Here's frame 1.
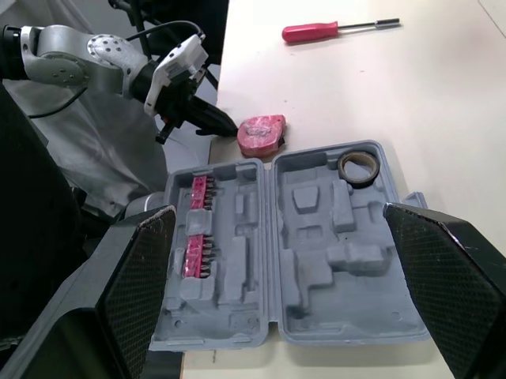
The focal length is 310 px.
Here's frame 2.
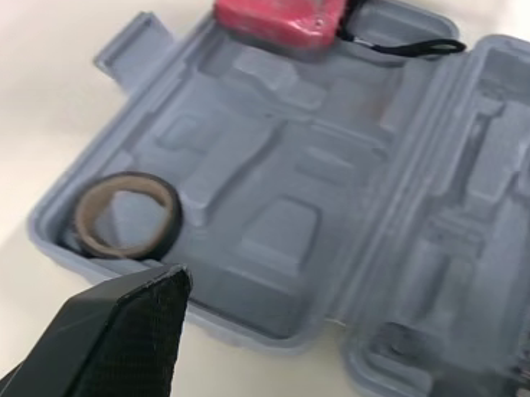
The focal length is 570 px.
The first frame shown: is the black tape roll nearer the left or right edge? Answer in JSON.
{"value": "right"}
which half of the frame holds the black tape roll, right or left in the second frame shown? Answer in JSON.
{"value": "left"}
